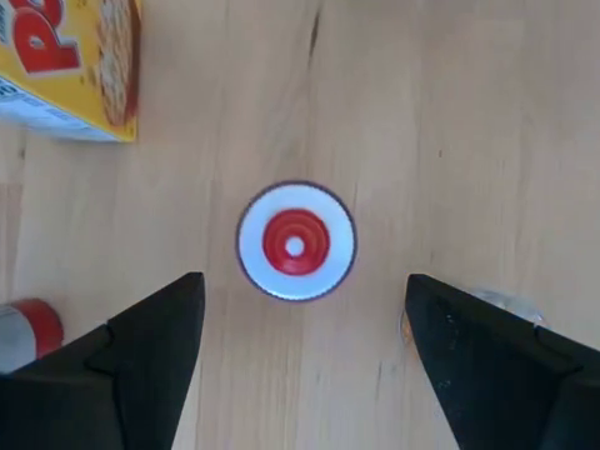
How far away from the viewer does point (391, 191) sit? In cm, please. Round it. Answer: ~19 cm.
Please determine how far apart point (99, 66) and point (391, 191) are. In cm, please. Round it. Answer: ~13 cm.
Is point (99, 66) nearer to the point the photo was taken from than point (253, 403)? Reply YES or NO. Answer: YES.
